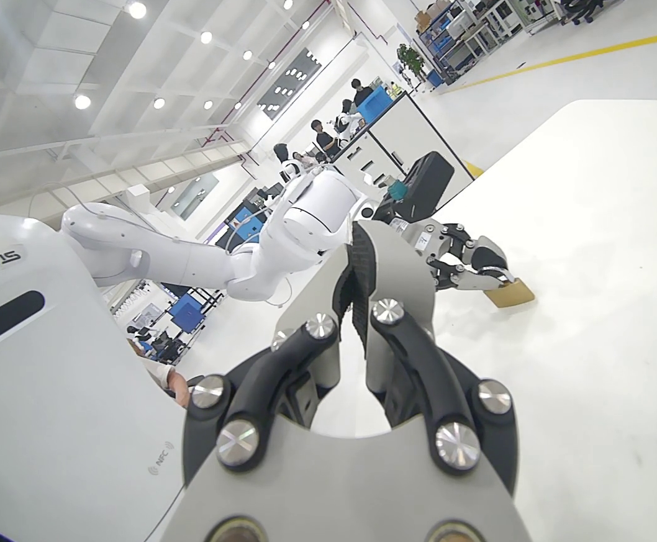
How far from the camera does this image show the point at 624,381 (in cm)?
21.0

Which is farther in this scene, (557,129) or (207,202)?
(207,202)

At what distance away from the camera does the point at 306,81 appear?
18.303ft

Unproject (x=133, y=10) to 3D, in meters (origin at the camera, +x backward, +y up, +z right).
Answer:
(-2.724, 2.695, -2.043)

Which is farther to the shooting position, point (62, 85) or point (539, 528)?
point (62, 85)

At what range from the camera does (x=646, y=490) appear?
16.3cm

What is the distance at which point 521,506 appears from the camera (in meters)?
0.215

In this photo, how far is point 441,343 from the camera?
1.285 feet

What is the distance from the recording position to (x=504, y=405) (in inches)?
2.69

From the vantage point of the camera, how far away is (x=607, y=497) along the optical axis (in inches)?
6.98

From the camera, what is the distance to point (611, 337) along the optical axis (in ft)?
0.776

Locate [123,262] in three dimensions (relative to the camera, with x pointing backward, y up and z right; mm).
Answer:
(-525, 15, -359)

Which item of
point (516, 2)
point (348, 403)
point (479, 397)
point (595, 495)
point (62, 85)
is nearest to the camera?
point (479, 397)

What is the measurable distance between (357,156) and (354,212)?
173.6cm

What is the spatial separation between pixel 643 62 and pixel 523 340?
2.520 metres

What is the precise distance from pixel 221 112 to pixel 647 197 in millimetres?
6672

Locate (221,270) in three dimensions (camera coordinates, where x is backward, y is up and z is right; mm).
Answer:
(-609, 4, -212)

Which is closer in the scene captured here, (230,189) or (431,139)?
(431,139)

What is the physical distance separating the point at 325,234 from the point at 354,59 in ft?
21.402

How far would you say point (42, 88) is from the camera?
2.716 meters

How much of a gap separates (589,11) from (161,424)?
4780 mm

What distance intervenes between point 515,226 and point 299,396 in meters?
0.462

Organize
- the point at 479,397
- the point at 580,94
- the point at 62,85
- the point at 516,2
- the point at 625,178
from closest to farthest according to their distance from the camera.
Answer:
the point at 479,397
the point at 625,178
the point at 580,94
the point at 62,85
the point at 516,2
